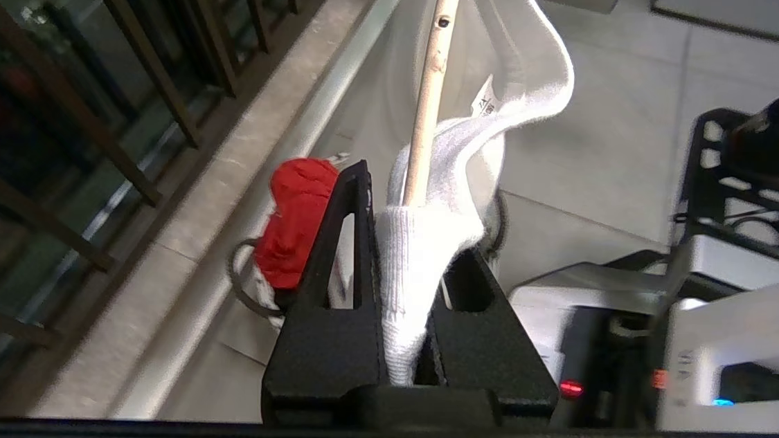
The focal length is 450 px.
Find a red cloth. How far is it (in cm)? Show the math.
Location: (304, 177)
Edges: (267, 280), (310, 158)
Size in pixels = sqrt((310 - 267)**2 + (280 - 158)**2) = 129 px
Actual size ~ 20.9 cm
Depth = focal length * actual size / size in pixels = 450 * 20.9 / 129 = 72.9 cm
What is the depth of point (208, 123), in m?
0.845
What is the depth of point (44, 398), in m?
0.684
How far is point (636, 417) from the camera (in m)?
0.545
